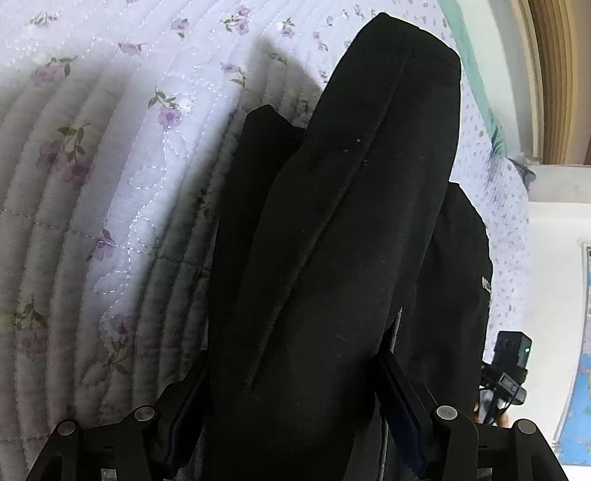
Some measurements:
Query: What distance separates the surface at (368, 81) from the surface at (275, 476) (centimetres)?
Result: approx. 14.8 cm
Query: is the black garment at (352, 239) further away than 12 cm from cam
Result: no
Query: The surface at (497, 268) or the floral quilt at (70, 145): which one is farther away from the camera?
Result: the surface at (497, 268)
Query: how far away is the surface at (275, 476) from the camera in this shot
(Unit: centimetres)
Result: approx. 7.3 cm
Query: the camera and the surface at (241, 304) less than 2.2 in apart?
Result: no
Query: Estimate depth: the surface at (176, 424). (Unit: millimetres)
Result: approx. 65 mm
